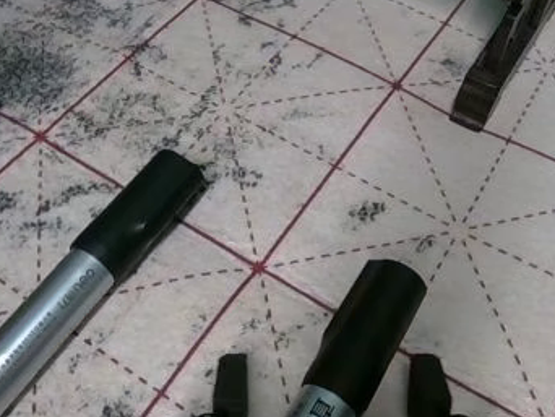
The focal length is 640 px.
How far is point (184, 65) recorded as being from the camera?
266 mm

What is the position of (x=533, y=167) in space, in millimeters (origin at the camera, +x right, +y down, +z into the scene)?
(96, -15, 237)

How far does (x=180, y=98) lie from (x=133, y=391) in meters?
0.12

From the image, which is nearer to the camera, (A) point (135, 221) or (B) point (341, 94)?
(A) point (135, 221)

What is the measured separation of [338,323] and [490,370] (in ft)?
0.16

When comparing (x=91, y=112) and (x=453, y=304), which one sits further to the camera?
(x=91, y=112)

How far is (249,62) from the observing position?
26.6cm

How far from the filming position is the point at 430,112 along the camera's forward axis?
252mm

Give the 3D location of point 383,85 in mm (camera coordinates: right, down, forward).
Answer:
(44, -51, 260)

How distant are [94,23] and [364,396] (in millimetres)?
199

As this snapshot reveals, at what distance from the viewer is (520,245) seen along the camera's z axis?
0.22m

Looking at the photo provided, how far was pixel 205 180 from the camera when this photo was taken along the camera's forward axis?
23.2 cm

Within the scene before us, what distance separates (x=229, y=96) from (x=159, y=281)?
85 millimetres

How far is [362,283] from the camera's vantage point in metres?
0.19

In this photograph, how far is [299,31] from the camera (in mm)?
279

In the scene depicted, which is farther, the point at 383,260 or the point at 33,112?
the point at 33,112

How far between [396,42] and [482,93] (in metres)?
0.06

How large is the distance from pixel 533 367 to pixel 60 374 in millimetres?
141

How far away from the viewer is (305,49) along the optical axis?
0.27 m

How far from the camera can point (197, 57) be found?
268mm

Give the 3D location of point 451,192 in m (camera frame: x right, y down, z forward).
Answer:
(0.063, -0.006, 0.230)
